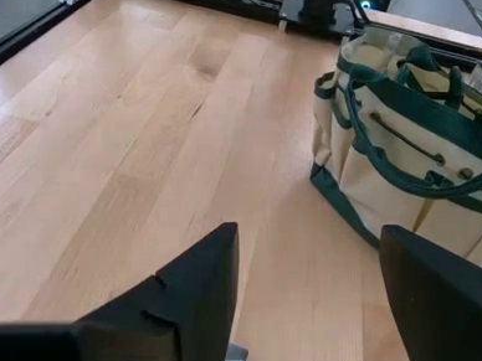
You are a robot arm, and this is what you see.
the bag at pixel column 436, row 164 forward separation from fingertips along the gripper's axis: 16.6 centimetres.
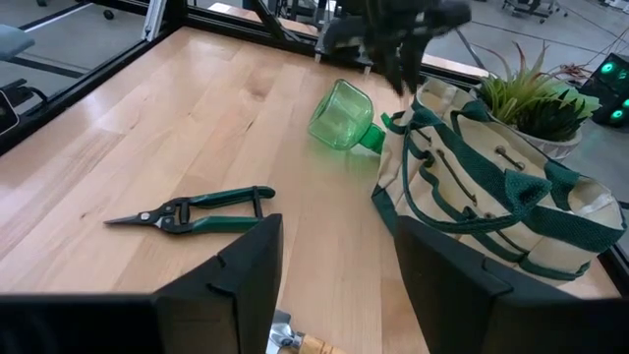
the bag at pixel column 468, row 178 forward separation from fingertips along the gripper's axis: 13.0 centimetres.
